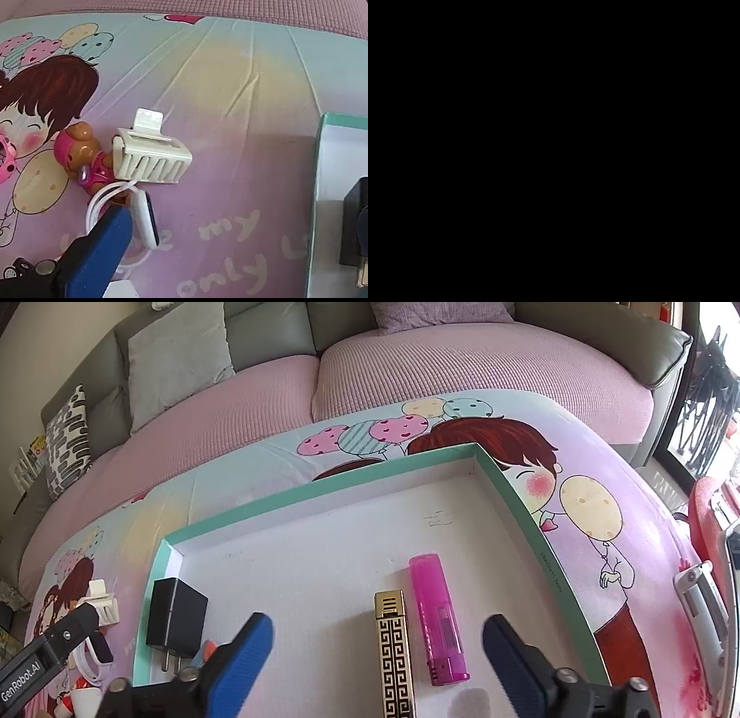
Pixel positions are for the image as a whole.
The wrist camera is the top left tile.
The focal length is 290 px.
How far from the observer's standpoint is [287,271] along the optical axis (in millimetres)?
169

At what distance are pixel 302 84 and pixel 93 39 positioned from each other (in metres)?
0.26

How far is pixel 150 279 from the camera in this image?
0.18 meters

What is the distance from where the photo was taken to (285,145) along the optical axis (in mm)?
220

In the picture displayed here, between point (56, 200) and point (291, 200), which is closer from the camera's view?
point (291, 200)

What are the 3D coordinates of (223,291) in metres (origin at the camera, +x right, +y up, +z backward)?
(0.022, -0.094, -0.170)

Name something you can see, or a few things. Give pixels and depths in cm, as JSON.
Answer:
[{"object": "white wristband", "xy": [144, 218], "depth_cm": 17.3}, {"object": "toy pup", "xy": [76, 150], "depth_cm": 21.1}, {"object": "white hair clip", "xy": [152, 157], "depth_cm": 19.1}]

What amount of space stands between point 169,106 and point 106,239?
177 mm

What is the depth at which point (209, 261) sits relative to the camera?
183 millimetres

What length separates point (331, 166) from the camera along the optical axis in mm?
200

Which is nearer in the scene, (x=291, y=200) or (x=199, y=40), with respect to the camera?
(x=291, y=200)

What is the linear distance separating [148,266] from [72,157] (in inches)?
3.88

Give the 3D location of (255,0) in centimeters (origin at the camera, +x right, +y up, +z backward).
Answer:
(9.8, 22.2, -37.5)

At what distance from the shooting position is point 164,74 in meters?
0.28

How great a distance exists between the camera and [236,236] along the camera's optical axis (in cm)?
18.9

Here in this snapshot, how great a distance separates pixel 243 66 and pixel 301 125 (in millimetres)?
91

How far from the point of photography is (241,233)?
19.0 cm

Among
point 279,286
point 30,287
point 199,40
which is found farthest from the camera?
point 199,40
